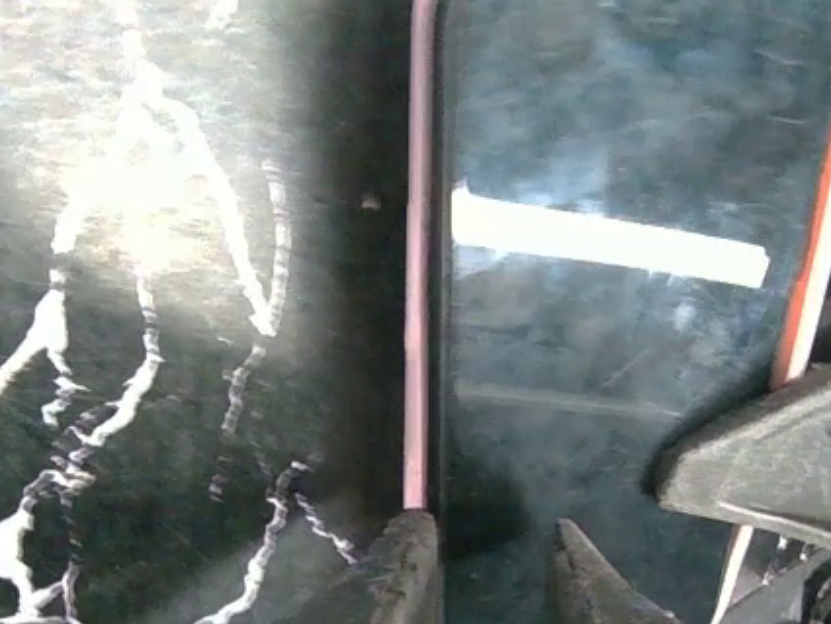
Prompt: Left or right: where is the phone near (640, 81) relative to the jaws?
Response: right

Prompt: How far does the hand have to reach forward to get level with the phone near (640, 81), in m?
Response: 0.037 meters

